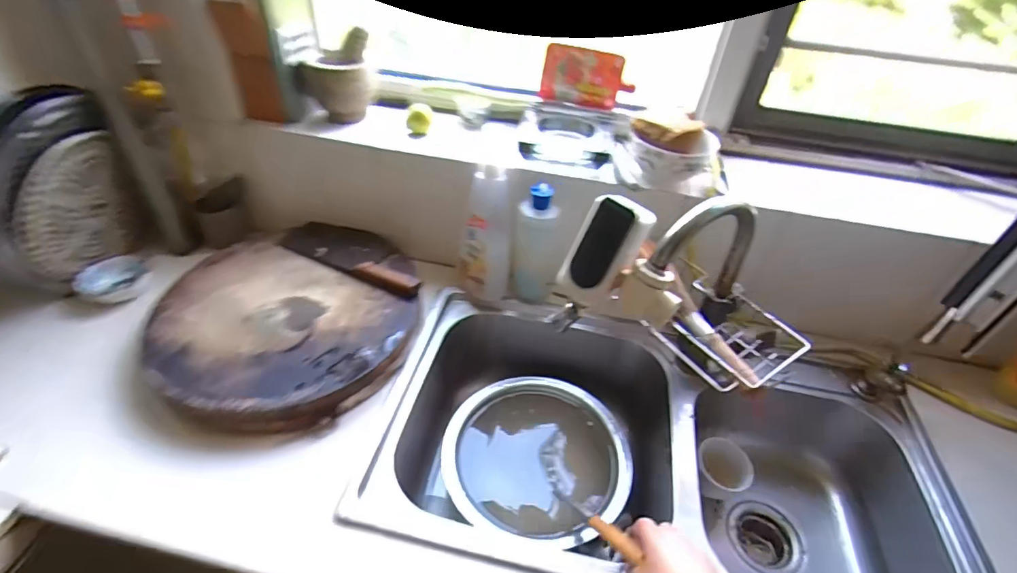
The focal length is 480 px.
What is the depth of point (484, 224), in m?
0.75
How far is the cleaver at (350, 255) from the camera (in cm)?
83.1
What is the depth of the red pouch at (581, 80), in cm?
81.3
